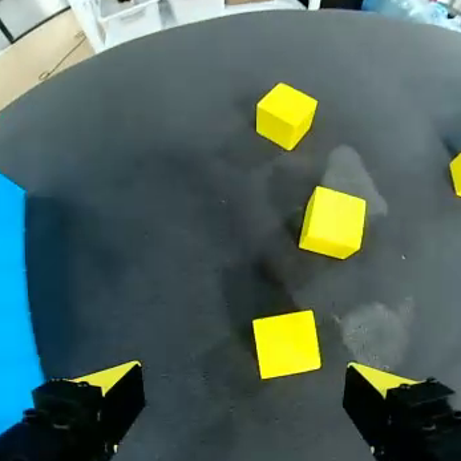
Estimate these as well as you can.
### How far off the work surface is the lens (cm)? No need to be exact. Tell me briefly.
It's 17 centimeters up.

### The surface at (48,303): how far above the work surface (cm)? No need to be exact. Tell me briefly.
Its height is 0 centimeters.

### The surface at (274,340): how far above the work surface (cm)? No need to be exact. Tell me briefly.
It's 3 centimeters up.

